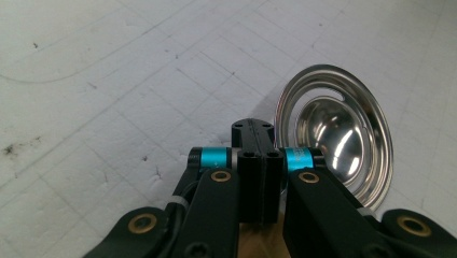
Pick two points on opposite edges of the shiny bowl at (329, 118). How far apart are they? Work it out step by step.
Real size ≈ 5.8 cm
Edge pixels: (284, 89), (391, 163)
Size in the image = √((391 − 284)² + (163 − 89)²) = 130 px
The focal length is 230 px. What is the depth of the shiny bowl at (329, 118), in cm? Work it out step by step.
Distance = focal length × real size ÷ size in the image = 230 × 5.8 ÷ 130 = 10.3 cm
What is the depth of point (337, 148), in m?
0.107
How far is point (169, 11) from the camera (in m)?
0.150
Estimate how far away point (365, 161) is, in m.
0.104
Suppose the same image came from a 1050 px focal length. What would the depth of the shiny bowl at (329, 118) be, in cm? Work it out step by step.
Distance = focal length × real size ÷ size in the image = 1050 × 5.8 ÷ 130 = 46.8 cm
